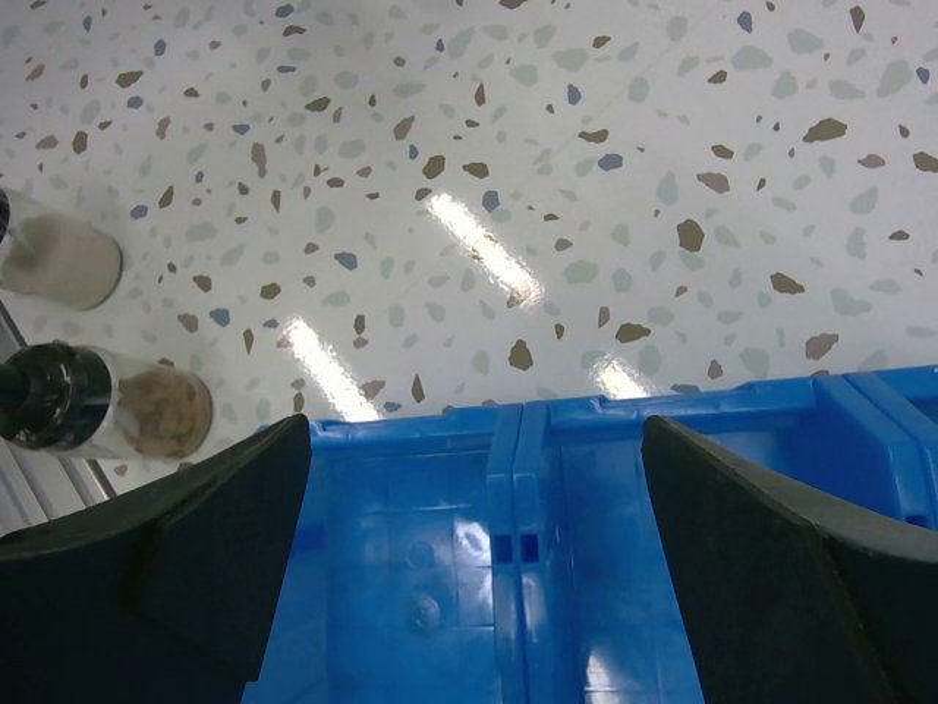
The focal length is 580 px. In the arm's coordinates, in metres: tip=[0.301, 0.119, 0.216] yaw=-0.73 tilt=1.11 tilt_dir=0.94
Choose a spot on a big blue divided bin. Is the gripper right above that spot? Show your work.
Big blue divided bin: at (441, 588)
Going straight down, the gripper lands at: (526, 455)
Gap right in the image ≈ -0.067 m
Gap up in the image ≈ -0.071 m
Image right, in the arm's axes = (cos(yaw), sin(yaw)) = (cos(-0.73), sin(-0.73)) = (0.745, -0.667)
Image up, in the arm's axes = (-sin(yaw), cos(yaw)) = (0.667, 0.745)
Move = gap right · image right + gap up · image up = -0.067 · (0.745, -0.667) + (-0.071) · (0.667, 0.745) = (-0.097, -0.008) m
Goal = tip + move = (0.301, 0.119) + (-0.097, -0.008) = (0.204, 0.111) m
Length of the move = √((-0.097)² + (-0.008)²) = 0.097 m
Lined up (within 0.02 m)? 0.097 ≥ 0.02, so no
